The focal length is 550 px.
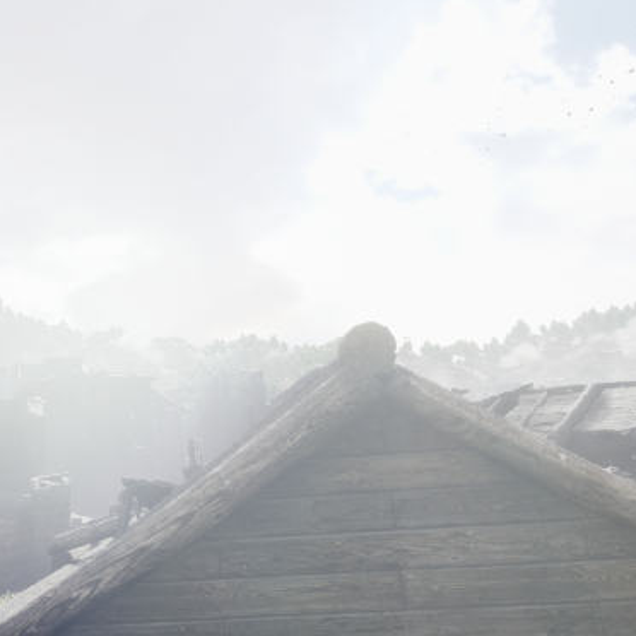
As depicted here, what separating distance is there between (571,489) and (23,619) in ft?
15.4

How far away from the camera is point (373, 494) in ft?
16.3

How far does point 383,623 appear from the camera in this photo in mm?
4906

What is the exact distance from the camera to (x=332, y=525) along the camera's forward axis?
4.94 m

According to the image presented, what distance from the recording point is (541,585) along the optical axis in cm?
502

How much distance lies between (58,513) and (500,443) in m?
19.3

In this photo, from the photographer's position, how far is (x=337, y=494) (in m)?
4.96

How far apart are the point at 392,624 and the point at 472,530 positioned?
3.29 feet

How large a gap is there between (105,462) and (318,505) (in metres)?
39.9

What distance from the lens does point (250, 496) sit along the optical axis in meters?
4.79

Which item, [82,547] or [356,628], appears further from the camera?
[82,547]

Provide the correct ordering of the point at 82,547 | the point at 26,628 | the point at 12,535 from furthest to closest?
the point at 12,535, the point at 82,547, the point at 26,628

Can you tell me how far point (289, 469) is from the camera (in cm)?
485

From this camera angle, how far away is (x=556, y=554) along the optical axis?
504 centimetres

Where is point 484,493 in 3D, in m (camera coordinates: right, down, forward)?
(1.32, 1.44, 5.04)

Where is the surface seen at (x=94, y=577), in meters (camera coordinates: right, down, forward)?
(-1.92, 2.19, 4.65)

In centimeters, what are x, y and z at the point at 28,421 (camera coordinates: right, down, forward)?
(-1447, 522, 2590)

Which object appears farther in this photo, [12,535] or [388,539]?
[12,535]

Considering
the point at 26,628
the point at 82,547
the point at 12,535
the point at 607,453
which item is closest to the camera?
the point at 26,628

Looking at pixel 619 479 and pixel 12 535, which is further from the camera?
pixel 12 535

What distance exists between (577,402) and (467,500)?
66.3 feet

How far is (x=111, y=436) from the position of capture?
43.4 m

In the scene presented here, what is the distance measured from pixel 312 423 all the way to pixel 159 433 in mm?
46250
